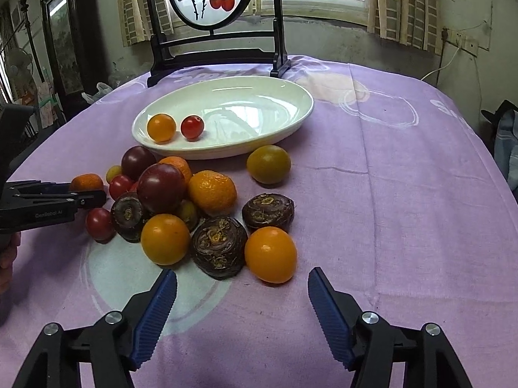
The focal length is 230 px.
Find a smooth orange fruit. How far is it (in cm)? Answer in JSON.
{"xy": [165, 236], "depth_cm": 15.6}
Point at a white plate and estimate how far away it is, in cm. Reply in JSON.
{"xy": [247, 113], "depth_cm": 32.1}
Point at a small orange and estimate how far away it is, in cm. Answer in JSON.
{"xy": [160, 126], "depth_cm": 26.6}
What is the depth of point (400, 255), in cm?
15.5
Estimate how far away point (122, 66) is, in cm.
124.4
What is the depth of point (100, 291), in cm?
15.9
